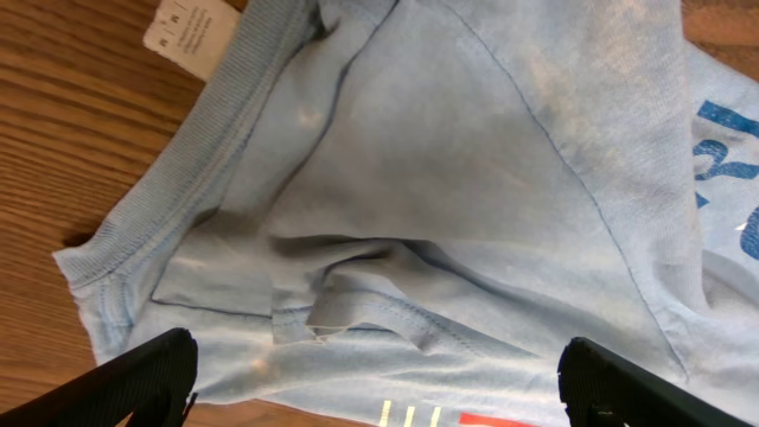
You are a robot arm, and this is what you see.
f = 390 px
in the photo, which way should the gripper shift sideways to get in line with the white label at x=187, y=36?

left

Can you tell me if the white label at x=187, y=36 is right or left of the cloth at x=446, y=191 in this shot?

left

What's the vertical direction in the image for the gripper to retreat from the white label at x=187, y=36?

down

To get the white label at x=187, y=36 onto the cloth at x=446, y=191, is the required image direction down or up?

down

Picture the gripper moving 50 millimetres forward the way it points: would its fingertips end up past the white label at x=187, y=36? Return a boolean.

false

